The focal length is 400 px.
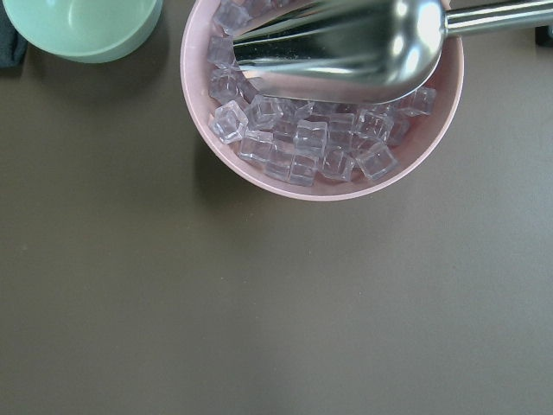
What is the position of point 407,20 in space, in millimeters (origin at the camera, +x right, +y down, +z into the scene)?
(83, -119, 255)

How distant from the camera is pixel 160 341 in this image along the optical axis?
1.176 feet

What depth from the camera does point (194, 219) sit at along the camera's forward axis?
1.205 feet

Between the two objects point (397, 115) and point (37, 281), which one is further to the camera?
point (37, 281)

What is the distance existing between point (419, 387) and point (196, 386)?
0.197 meters

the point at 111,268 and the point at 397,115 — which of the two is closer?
the point at 397,115

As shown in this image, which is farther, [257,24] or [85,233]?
[85,233]

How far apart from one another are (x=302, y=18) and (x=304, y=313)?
0.789 ft

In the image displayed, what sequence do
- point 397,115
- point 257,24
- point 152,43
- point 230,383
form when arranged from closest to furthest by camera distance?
point 257,24 < point 397,115 < point 230,383 < point 152,43

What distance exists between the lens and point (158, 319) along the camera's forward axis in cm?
36.0

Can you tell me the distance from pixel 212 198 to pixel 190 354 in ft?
0.462

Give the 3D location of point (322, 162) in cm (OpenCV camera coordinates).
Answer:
(3.6, -3.5, 32.1)

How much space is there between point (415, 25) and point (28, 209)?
1.182 ft

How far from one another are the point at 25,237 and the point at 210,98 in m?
0.220

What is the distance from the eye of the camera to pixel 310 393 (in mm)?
353

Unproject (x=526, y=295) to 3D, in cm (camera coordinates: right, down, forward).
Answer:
(22.2, 8.0, 35.6)

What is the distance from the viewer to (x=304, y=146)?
1.041 ft

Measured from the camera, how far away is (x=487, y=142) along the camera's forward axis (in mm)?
368

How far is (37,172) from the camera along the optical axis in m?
0.373

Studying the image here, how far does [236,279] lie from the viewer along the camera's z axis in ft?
1.188

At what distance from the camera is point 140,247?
14.40 inches

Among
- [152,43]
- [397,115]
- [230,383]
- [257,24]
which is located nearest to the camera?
[257,24]

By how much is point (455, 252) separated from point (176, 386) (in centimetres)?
27.7
